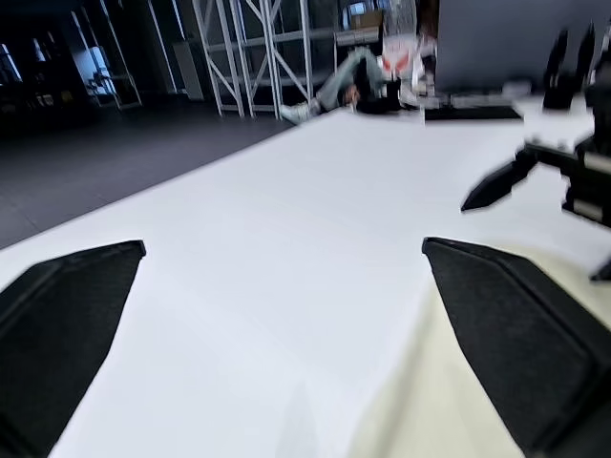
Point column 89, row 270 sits 7.3cm from the camera.
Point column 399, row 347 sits 21.2cm from the camera.
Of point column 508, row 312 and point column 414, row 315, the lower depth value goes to point column 508, row 312.
